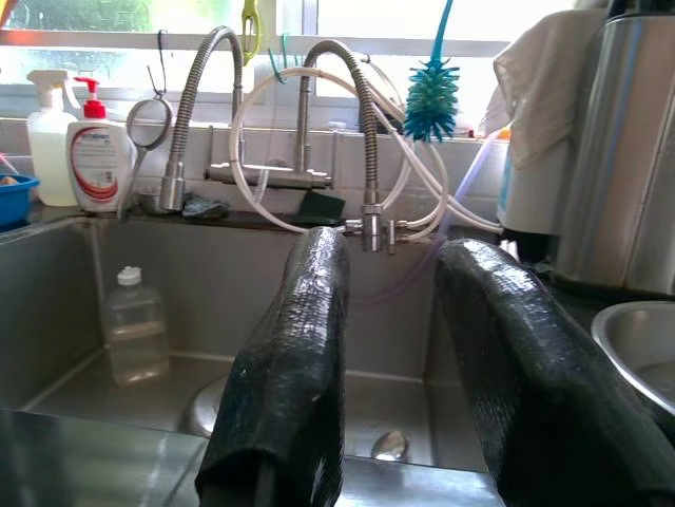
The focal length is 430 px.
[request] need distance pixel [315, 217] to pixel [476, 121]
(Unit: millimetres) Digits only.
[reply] 279
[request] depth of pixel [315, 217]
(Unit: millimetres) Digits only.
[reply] 613
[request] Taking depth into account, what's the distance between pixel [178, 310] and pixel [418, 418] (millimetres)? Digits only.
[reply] 393
